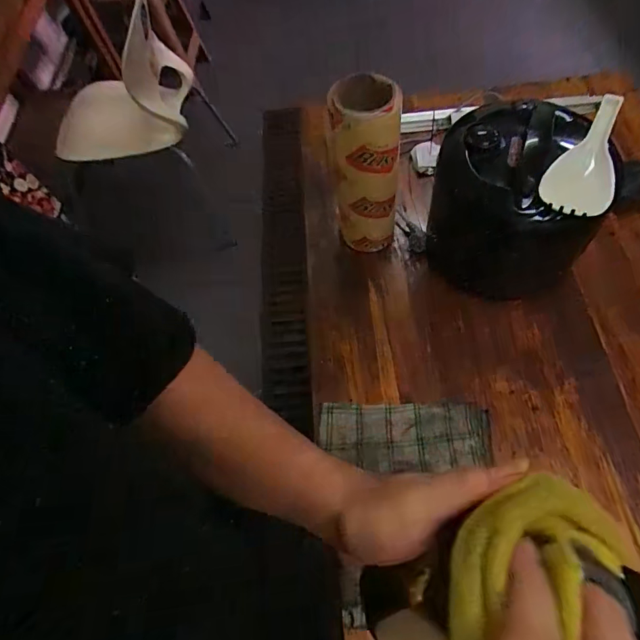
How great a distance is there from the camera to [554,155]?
0.57m

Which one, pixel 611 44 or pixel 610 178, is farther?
pixel 611 44

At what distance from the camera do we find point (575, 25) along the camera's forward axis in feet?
3.48

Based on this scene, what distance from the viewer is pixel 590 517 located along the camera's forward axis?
0.19 m

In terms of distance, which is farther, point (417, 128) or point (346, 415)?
point (417, 128)

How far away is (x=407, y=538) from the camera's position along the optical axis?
0.24m

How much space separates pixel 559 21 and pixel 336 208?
868 mm

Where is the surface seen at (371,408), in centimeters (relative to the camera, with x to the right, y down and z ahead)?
(8.6, 13.8, 70.7)

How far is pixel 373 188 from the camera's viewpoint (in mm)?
770

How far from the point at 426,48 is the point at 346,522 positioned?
3.793ft

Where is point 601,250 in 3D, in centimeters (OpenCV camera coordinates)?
(57.0, -14.1, 83.0)

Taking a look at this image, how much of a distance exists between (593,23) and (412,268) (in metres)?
0.93

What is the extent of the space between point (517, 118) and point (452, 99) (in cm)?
54.1

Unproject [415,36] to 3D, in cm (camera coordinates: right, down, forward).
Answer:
(23.0, -68.0, 98.7)

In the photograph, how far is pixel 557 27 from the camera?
1070 millimetres

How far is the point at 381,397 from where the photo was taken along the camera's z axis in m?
0.72

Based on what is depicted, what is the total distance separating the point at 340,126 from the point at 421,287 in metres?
0.34

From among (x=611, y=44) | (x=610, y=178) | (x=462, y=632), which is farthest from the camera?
(x=611, y=44)

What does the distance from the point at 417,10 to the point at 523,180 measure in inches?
19.62

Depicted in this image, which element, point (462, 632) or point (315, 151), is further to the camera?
point (315, 151)

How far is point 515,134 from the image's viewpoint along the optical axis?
608 mm

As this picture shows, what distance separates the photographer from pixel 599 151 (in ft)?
1.78

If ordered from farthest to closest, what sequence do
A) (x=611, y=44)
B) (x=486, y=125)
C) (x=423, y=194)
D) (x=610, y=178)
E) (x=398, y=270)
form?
(x=611, y=44), (x=423, y=194), (x=398, y=270), (x=486, y=125), (x=610, y=178)
